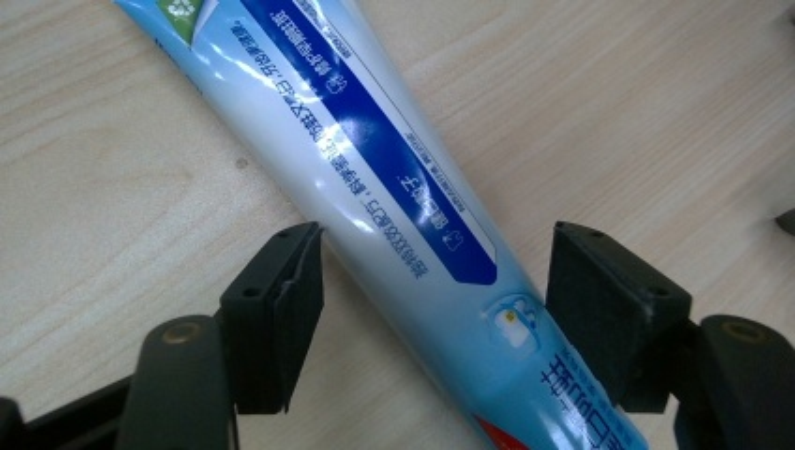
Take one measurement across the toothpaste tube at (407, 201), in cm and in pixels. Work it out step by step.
Physical size ≈ 3.5 cm
Endpoints: (339, 259), (453, 163)
Size in the image = √((453 - 339)² + (259 - 163)²) = 149 px
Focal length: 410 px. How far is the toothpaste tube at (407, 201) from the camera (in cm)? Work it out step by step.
Distance from the camera = focal length · physical size / size in the image = 410 · 3.5 / 149 = 9.6 cm
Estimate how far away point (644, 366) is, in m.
0.068
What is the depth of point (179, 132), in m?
0.115
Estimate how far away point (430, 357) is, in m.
0.104
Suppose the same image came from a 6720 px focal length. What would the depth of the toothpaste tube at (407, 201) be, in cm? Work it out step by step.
Distance from the camera = focal length · physical size / size in the image = 6720 · 3.5 / 149 = 157.9 cm
